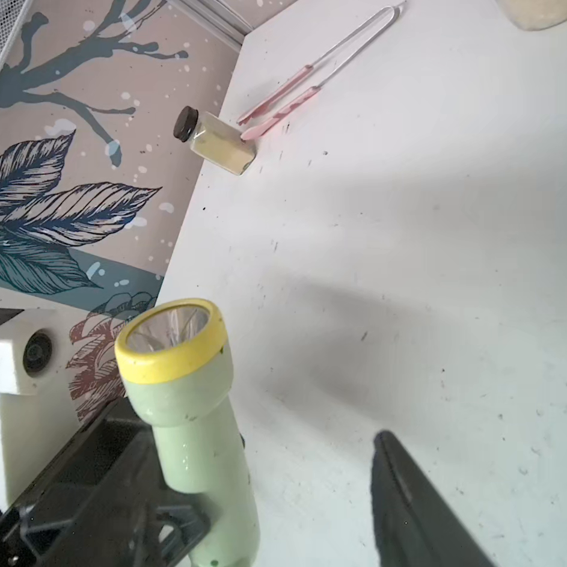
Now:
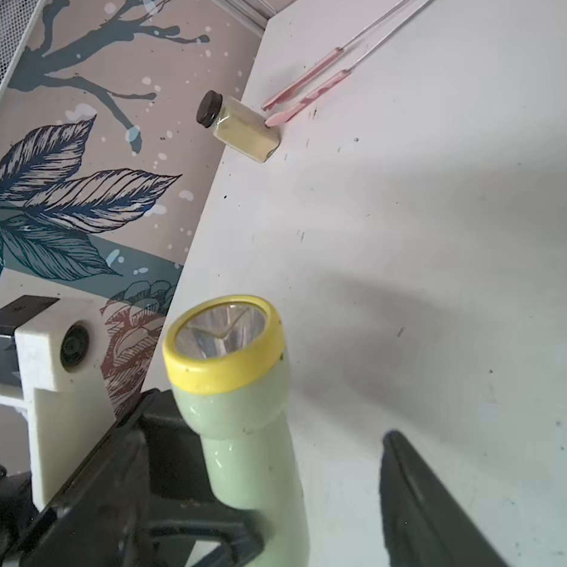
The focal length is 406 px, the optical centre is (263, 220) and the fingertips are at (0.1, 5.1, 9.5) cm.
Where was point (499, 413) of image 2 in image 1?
[451, 409]
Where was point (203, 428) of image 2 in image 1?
[152, 417]
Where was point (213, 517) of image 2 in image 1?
[164, 502]
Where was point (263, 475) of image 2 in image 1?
[208, 460]
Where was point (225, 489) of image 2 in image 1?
[173, 474]
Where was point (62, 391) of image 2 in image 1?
[25, 394]
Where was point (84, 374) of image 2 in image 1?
[47, 379]
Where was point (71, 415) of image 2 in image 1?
[34, 418]
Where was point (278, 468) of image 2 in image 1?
[223, 453]
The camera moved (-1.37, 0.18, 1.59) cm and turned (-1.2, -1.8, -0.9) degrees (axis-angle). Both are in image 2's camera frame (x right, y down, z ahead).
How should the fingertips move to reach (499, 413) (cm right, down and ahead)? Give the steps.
In image 1: (451, 409)
Lens distortion: small
Corrected for the turn = (451, 409) rotated by (1.2, 1.8, 0.9) degrees = (462, 405)
Parallax in x = 462 - 499 = -37 px
Pixels from centre = 462 - 263 = 199 px
Depth = (focal length * move right - pixels from centre * move ahead) / parallax = (406 * (-1.37) - 199 * 1.59) / (-37) = (-556.22 - 316.41) / (-37) = -872.63 / (-37) = 23.6 cm
Right of the camera ~ 13.8 cm
Down from the camera ~ 10.5 cm
From the fingertips = (right, down, depth) - fingertips = (13.8, 10.5, 23.6) - (0.1, 5.1, 9.5) = (13.7, 5.4, 14.1) cm
Between the fingers? no
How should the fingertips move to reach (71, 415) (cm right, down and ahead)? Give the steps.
In image 1: (34, 418)
Lens distortion: small, but non-square pixels can throw off triangulation
Depth by eye ~ 19.2 cm
Right of the camera ~ -9.1 cm
Down from the camera ~ 8.6 cm
From the fingertips = (right, down, depth) - fingertips = (-9.1, 8.6, 19.2) - (0.1, 5.1, 9.5) = (-9.2, 3.5, 9.7) cm
Between the fingers? no
